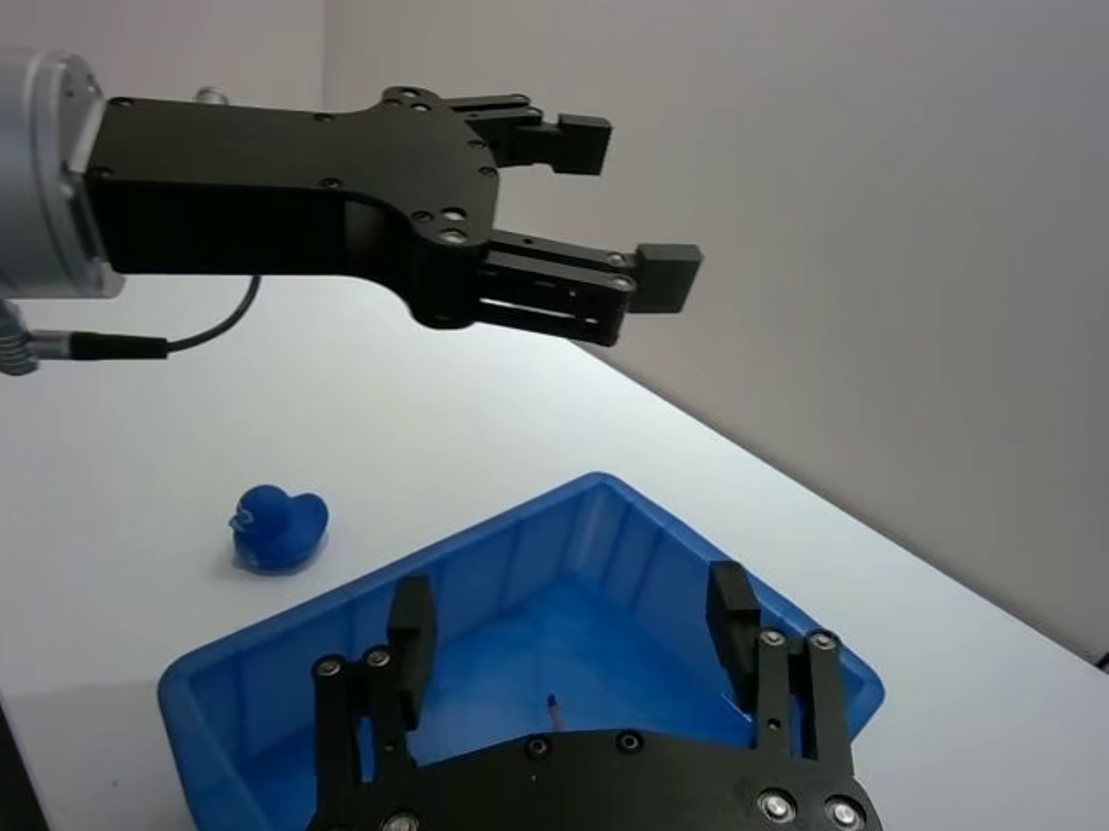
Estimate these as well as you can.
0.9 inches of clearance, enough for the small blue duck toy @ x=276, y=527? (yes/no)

No

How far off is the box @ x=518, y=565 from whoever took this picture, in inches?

13.8

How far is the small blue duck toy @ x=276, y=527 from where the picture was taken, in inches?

14.5

